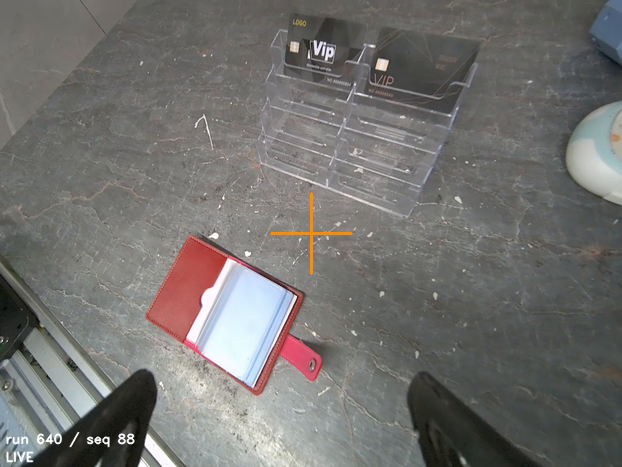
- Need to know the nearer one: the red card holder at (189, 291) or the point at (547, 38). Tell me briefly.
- I'd say the red card holder at (189, 291).
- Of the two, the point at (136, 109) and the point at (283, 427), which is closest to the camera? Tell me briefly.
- The nearer one is the point at (283, 427).
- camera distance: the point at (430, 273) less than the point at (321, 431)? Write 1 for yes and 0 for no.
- 0
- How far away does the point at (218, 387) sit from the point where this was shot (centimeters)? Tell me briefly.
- The depth is 26.5 cm.
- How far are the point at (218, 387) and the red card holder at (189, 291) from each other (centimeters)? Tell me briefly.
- Estimated: 10.2 cm.
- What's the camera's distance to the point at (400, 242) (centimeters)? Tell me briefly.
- Close to 29.8 cm.
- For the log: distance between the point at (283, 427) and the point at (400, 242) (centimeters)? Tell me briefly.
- 21.1 cm or so.
